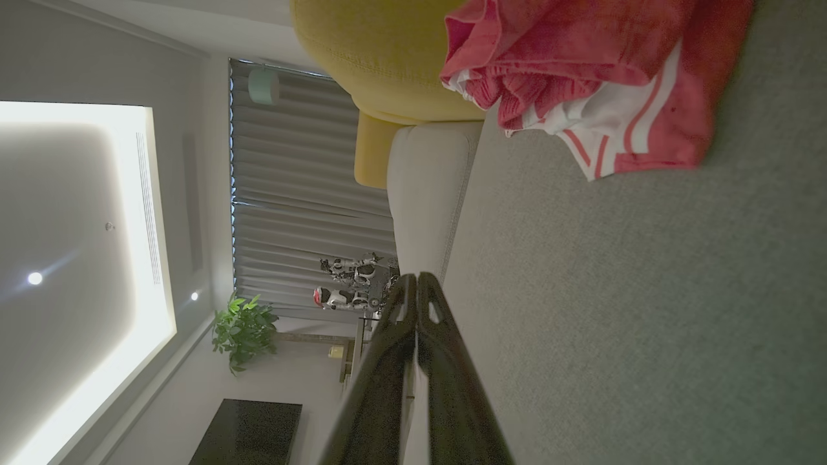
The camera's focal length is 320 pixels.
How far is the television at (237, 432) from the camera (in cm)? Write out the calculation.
Actual size: about 73.8 cm
Edges: (206, 432), (296, 432)
Apparent size = 296 - 206 = 90 px
Depth = focal length * actual size / apparent size = 320 * 73.8 / 90 = 262.4 cm
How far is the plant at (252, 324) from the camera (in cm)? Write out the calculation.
Actual size: about 69.8 cm
Edges: (219, 352), (271, 309)
Apparent size = sqrt((271 - 219)^2 + (352 - 309)^2) = 67 px
Depth = focal length * actual size / apparent size = 320 * 69.8 / 67 = 333.4 cm
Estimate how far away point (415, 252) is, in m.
0.814
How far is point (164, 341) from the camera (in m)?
3.169
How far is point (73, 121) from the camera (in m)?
1.927
